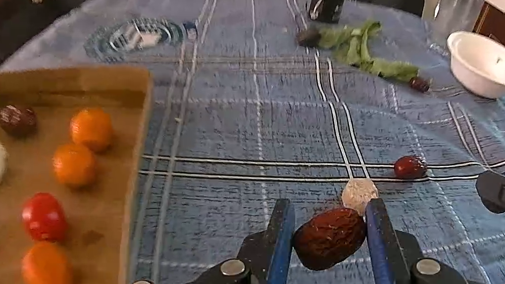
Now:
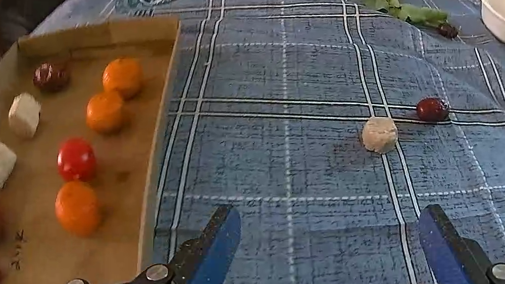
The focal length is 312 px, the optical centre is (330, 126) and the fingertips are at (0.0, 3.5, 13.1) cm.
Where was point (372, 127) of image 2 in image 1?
[353, 190]
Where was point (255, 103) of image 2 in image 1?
[230, 164]
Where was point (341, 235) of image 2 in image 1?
out of view
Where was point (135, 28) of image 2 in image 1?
[105, 75]
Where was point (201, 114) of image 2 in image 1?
[175, 174]
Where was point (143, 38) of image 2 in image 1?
[113, 87]
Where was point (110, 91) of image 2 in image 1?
[80, 144]
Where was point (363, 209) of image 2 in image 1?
[348, 274]
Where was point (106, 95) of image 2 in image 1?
[76, 147]
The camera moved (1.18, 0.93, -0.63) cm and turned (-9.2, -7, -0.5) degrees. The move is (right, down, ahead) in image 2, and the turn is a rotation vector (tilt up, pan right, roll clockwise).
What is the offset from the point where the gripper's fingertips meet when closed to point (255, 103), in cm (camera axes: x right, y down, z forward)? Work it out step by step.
Same point in image 1: (230, 164)
Lens distortion: too large to triangulate
Estimated depth ≈ 24.2 cm
Right of the camera = (x - centre x) * depth / focal length = (255 - 330) * 24.2 / 312 = -5.8 cm
Down from the camera = (y - centre y) * depth / focal length = (103 - 126) * 24.2 / 312 = -1.8 cm
From the fingertips = (right, down, depth) - fingertips = (-5.8, -1.8, 24.2) - (0.0, 3.5, 13.1) = (-5.8, -5.3, 11.1) cm
If I closed now, would that point be between the fingertips? no
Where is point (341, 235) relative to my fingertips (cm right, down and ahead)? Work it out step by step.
Same point in image 1: out of view, so can't triangulate
Estimated depth ≈ 18.0 cm
Right of the camera ≈ 0.7 cm
Down from the camera ≈ 6.6 cm
From the fingertips = (right, down, depth) - fingertips = (0.7, 6.6, 18.0) - (0.0, 3.5, 13.1) = (0.7, 3.1, 4.9) cm
If I closed now, would that point be between the fingertips? no
